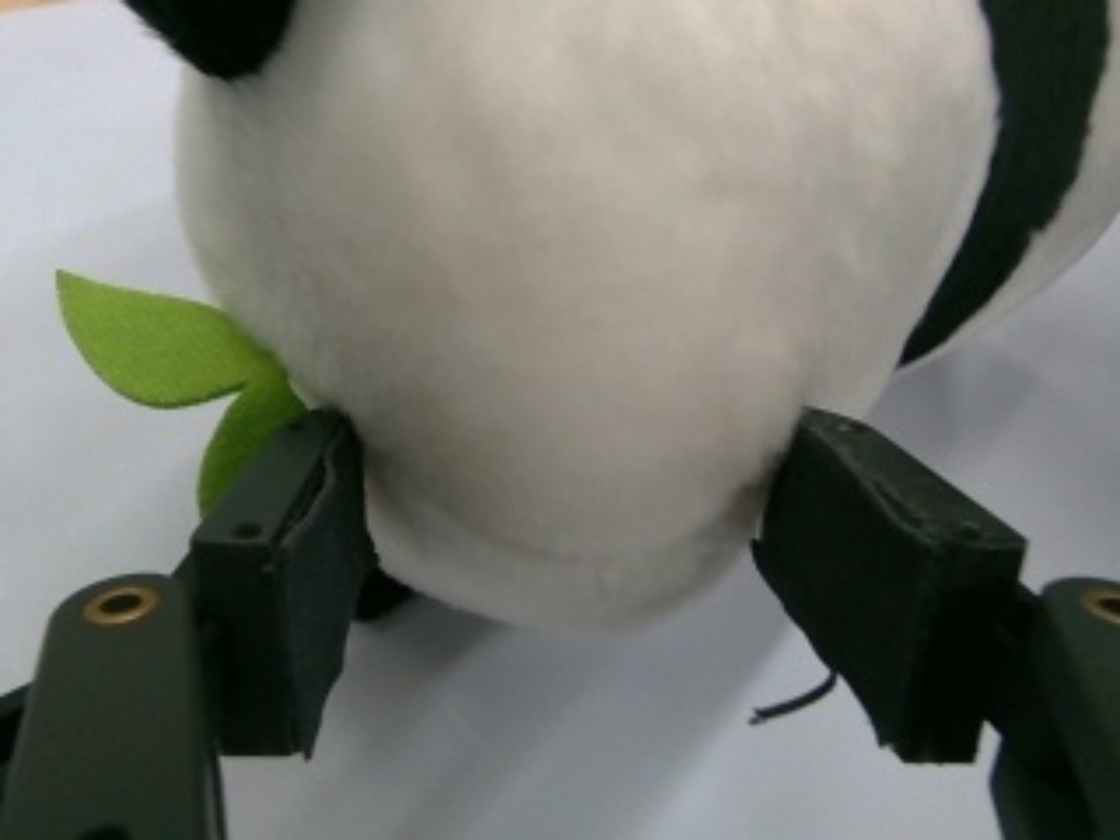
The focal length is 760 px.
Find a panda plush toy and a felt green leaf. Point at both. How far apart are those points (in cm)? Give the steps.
Panda plush toy: at (589, 229), depth: about 8.8 cm
Felt green leaf: at (169, 351), depth: about 9.9 cm
Gap in the image plane: about 5.5 cm
Depth gap = 9.9 - 8.8 = 1.1 cm
Distance = sqrt(gap in the image plane^2 + depth gap^2) = sqrt(5.5^2 + 1.1^2) = 5.6 cm
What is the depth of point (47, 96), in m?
0.234
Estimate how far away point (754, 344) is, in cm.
8.5
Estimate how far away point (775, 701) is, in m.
0.158
